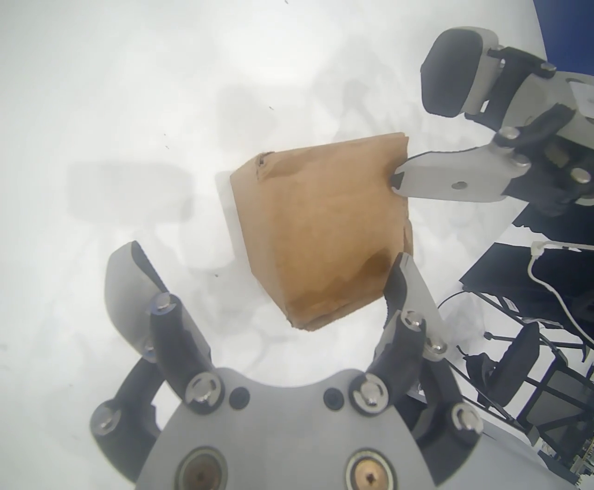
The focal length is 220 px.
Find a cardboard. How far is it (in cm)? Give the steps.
Pixel: (325, 223)
Opposite edges: (317, 146), (343, 316)
Span in the image = sqrt((343 - 317)^2 + (316 - 146)^2) = 172 px
Real span: about 8.1 cm
Distance = focal length * real span / span in the image = 220 * 8.1 / 172 = 10.4 cm
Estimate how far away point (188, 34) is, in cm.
13.4
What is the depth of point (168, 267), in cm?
15.6
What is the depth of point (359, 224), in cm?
10.8
